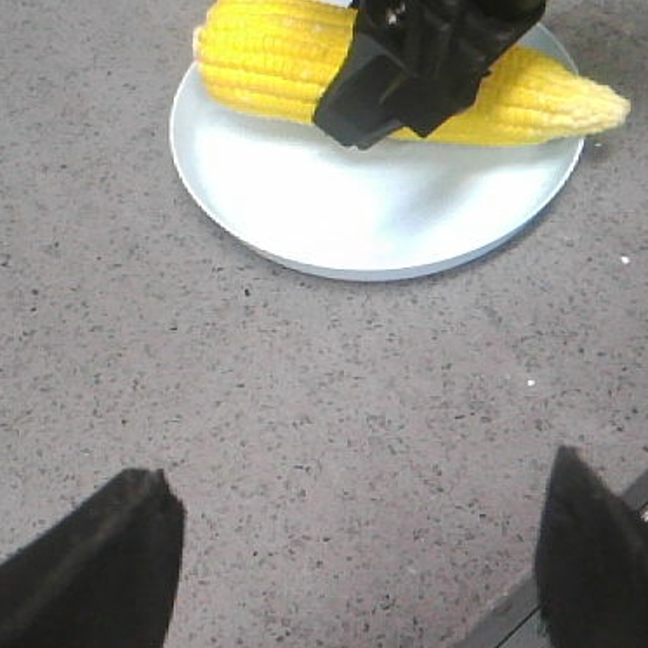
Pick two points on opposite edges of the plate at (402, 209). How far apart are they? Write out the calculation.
True size: about 15.4 cm
Edges: (173, 154), (528, 221)
Size in pixels = sqrt((528 - 173)^2 + (221 - 154)^2) = 361 px
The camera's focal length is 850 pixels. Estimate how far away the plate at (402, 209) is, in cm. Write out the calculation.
Distance = focal length * true size / size in pixels = 850 * 15.4 / 361 = 36.3 cm
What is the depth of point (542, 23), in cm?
43.4
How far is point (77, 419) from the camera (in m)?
0.33
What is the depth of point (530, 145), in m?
0.36
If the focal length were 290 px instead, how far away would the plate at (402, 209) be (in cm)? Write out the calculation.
Distance = focal length * true size / size in pixels = 290 * 15.4 / 361 = 12.4 cm
